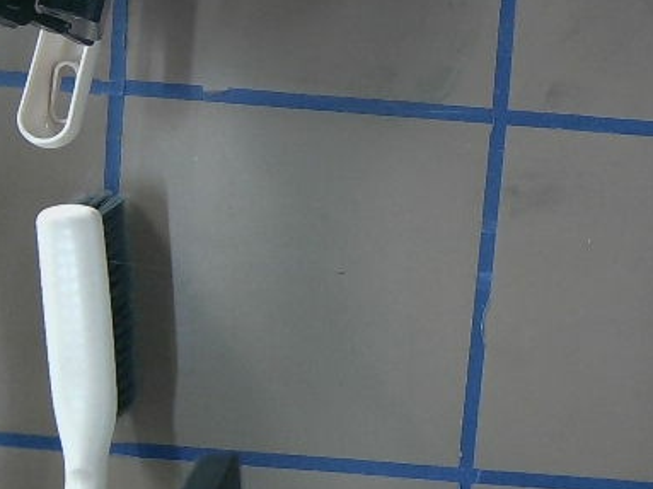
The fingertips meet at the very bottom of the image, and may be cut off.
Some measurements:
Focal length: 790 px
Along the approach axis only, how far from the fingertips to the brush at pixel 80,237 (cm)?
29.6 centimeters.

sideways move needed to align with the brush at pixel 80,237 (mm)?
208 millimeters to the left.

